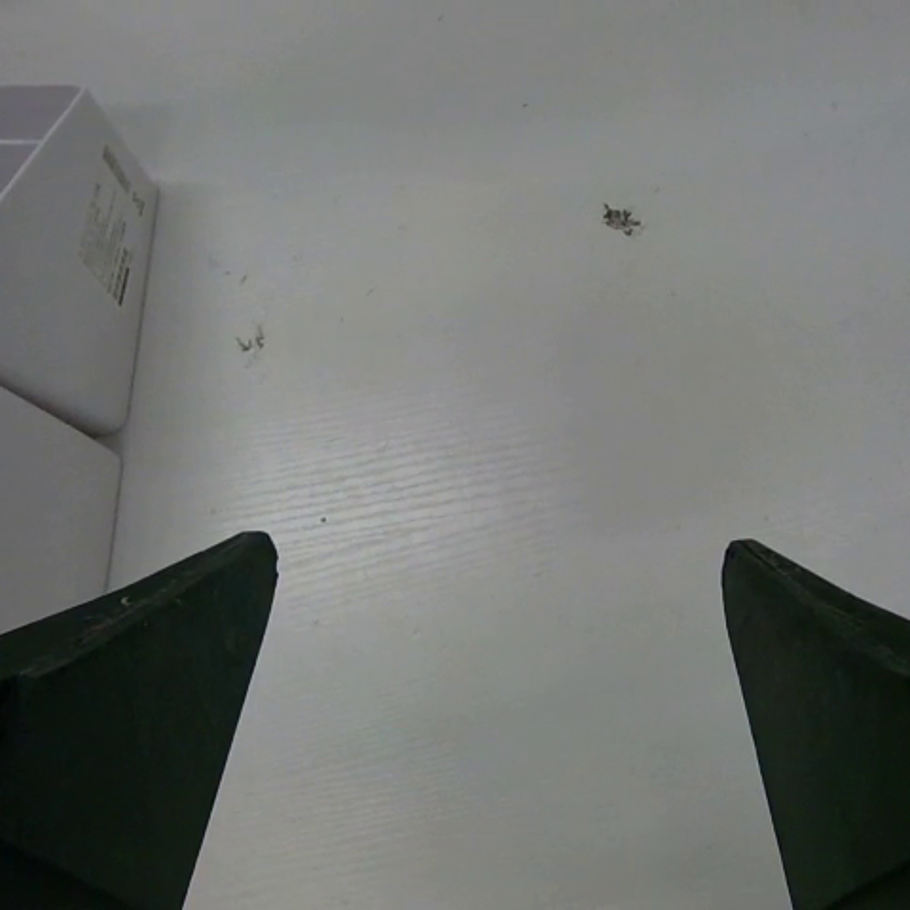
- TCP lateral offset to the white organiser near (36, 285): Left 184 millimeters
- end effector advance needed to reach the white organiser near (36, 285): 153 millimeters
